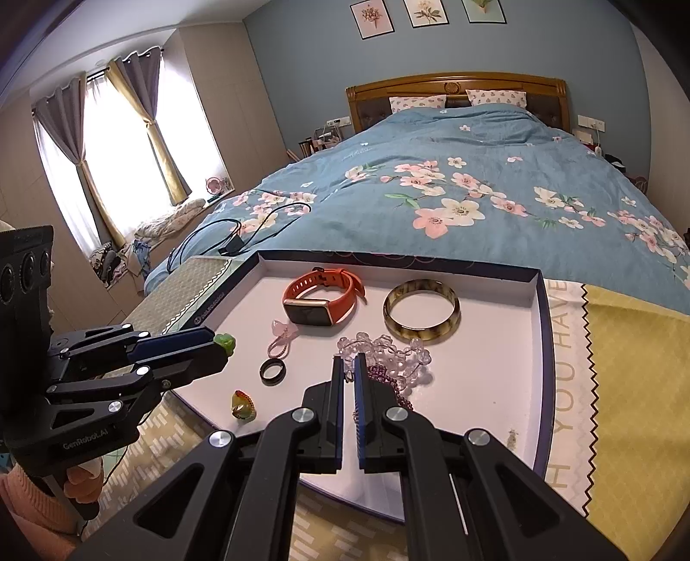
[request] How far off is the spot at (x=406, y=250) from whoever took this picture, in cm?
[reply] Approximately 41.1 cm.
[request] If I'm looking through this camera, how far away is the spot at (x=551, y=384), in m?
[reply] Approximately 0.107 m.
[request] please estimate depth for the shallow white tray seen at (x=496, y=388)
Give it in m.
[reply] Approximately 0.143 m.
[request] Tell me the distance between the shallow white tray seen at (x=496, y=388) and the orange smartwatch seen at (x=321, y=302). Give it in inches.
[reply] Approximately 5.6 in.
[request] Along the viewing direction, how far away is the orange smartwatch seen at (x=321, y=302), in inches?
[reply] Approximately 8.2 in.
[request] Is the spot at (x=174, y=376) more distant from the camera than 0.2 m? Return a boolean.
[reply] False
